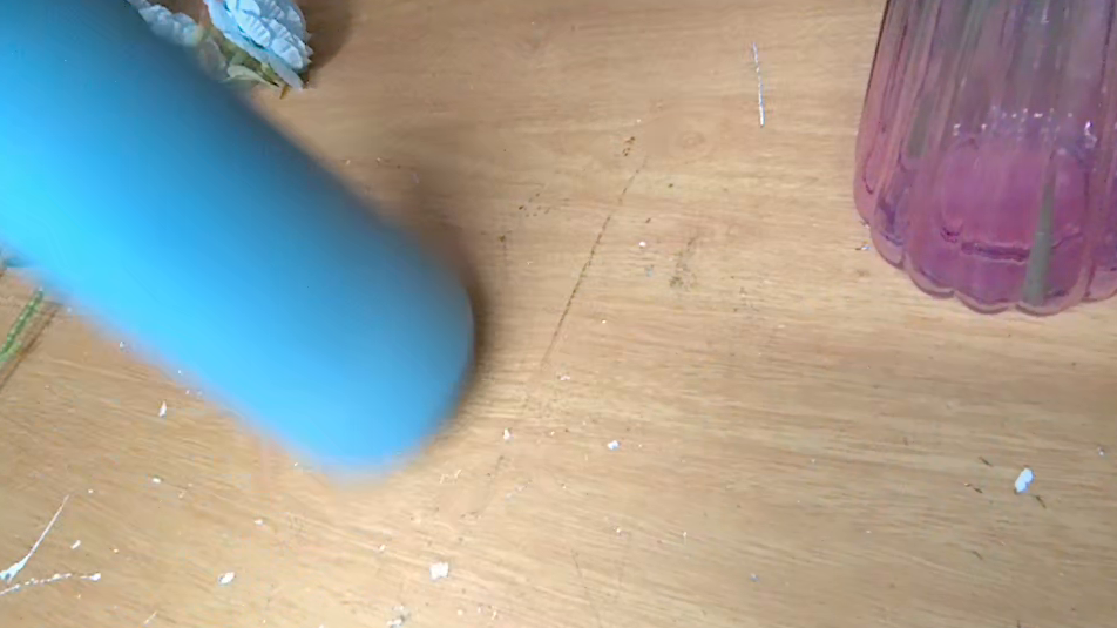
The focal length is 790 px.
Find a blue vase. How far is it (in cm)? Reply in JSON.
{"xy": [45, 122], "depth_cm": 21.3}
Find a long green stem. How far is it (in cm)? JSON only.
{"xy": [14, 342], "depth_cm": 48.5}
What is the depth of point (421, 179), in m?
0.429
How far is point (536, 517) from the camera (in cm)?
30.6
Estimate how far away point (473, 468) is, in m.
0.328
